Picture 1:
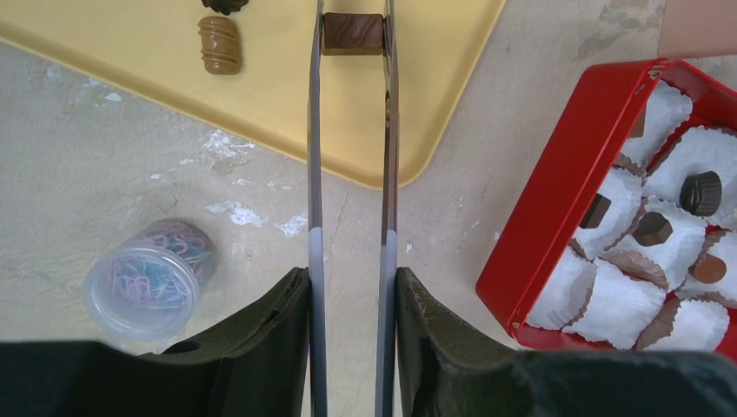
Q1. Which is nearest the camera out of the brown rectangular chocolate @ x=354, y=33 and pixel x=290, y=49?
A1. the brown rectangular chocolate @ x=354, y=33

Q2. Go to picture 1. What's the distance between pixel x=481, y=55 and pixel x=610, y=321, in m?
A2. 0.245 meters

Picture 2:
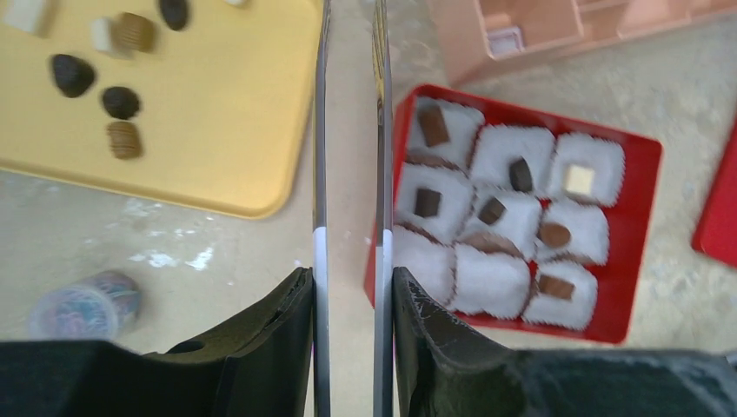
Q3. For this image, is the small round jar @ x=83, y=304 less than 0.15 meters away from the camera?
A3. no

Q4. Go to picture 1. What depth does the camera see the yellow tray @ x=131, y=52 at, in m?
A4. 0.219 meters

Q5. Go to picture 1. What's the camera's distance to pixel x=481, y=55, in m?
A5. 0.252 meters

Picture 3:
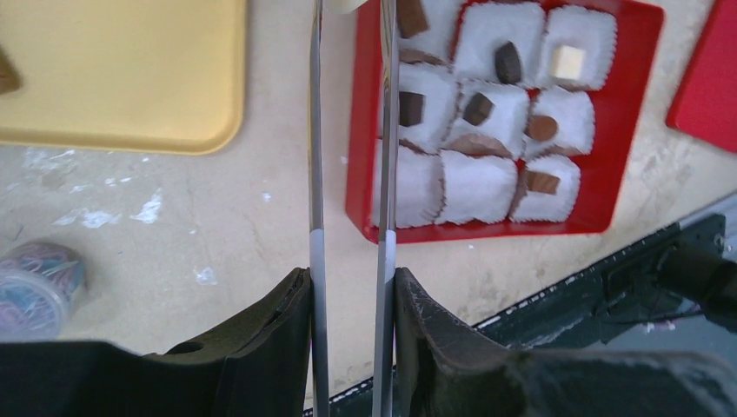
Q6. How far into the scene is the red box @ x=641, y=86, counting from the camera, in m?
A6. 0.325 meters

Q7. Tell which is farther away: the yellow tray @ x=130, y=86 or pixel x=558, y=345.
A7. pixel x=558, y=345

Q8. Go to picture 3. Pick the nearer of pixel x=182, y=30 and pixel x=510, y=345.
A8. pixel x=182, y=30

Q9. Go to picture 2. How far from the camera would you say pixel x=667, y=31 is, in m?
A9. 0.379 meters

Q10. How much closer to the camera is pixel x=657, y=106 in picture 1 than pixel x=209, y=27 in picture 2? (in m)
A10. 0.065 meters

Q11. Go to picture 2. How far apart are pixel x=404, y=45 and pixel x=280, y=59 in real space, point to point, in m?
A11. 0.121 meters

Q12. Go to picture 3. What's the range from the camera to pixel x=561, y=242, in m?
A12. 0.429 meters

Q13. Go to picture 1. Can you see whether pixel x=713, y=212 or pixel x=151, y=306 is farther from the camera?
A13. pixel x=713, y=212

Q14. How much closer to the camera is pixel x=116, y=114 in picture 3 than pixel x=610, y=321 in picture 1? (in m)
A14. 0.058 meters

